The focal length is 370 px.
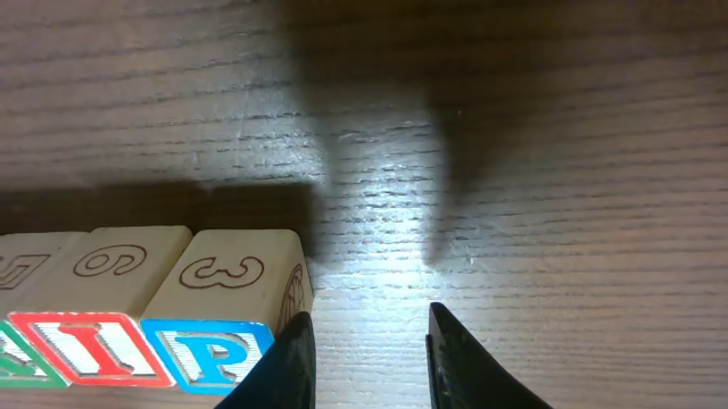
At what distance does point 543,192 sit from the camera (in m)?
0.088

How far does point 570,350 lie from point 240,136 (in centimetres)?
12.2

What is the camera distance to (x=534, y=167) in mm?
85

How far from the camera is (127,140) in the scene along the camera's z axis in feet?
0.290

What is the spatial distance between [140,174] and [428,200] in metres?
0.073

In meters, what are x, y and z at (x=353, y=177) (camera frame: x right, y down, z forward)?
(-0.002, -0.006, 0.090)

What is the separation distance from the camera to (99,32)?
0.074 metres

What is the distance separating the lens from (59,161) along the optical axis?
3.67 inches

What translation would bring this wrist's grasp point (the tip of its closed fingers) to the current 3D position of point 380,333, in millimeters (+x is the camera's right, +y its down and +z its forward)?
(7, 9, 29)

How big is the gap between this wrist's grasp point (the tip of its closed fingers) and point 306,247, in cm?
2.8

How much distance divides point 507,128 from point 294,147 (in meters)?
0.048

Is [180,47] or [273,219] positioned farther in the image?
[273,219]

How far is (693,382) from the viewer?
0.126 meters

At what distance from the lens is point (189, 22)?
0.072 m

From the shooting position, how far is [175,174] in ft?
0.305

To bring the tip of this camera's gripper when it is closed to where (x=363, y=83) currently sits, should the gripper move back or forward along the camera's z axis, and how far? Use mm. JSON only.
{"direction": "back", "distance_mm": 18}

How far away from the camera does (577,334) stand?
11.6 cm

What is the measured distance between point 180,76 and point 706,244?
0.133 metres

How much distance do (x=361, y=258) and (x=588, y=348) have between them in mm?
83

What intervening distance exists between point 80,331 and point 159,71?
2.40 inches

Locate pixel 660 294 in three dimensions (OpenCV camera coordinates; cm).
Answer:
(8.6, 2.6, 10.4)

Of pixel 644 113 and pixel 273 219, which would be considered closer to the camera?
pixel 644 113

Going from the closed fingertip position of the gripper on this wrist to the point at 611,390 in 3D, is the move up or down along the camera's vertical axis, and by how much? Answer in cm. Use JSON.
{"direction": "down", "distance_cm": 3.3}

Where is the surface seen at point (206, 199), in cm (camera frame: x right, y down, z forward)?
(-4.0, -0.1, 9.7)
